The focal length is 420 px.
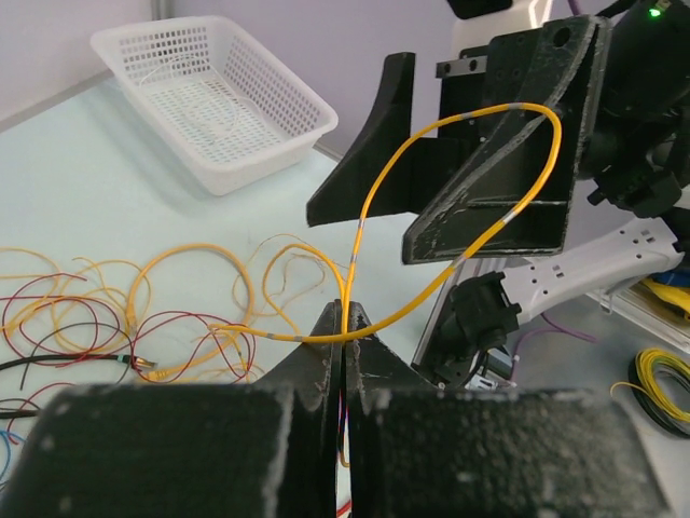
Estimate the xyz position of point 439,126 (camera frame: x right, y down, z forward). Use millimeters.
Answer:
(57, -85, 264)

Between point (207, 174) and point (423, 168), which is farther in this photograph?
point (207, 174)

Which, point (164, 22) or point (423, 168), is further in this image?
point (164, 22)

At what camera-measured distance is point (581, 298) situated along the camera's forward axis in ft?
2.56

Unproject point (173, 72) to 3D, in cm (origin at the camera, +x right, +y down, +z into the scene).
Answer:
(-32.8, -35.3, 78.0)

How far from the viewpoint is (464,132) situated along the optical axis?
25.1cm

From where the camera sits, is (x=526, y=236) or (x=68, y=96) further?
(x=68, y=96)

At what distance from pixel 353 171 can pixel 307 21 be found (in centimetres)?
59.7

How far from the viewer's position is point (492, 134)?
0.598ft

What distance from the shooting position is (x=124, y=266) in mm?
561

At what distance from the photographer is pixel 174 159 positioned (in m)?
0.69

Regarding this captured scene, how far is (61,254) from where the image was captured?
544 mm

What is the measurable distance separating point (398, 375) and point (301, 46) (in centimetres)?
79.6

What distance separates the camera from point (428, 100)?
2.368 ft

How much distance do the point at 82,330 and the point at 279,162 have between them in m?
0.38

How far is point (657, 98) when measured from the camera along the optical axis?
238mm

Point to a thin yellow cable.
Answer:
[449,121]

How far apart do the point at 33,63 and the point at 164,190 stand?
11.27 inches
